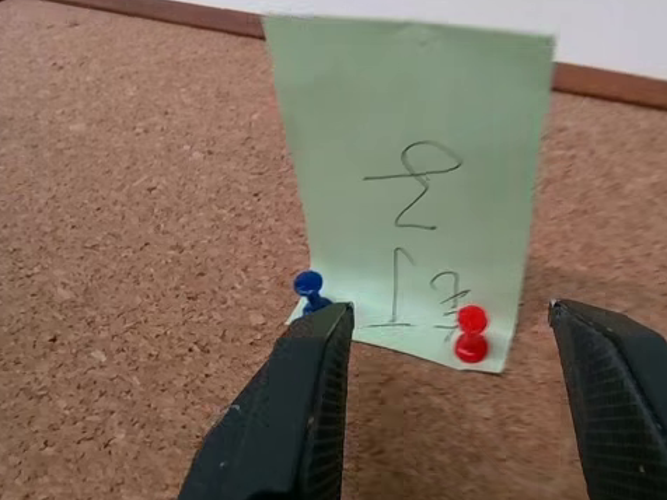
Operator: After rotating the photo 90 degrees counterclockwise, is the blue pushpin at (308,283) higher or lower than the red pushpin at (470,348)?
Robot: lower
Operator: With a gradient filter shading the upper part of the frame, which of the blue pushpin at (308,283) or the pale green note receives heavier shading?
Robot: the pale green note
Operator: Suppose the lens faces north horizontally: is the corkboard at (131,242) more to the east or west of the image centre?
Robot: west
Operator: Would the centre of the photo get closer to the corkboard at (131,242) if the corkboard at (131,242) were nudged slightly leftward?
Robot: no
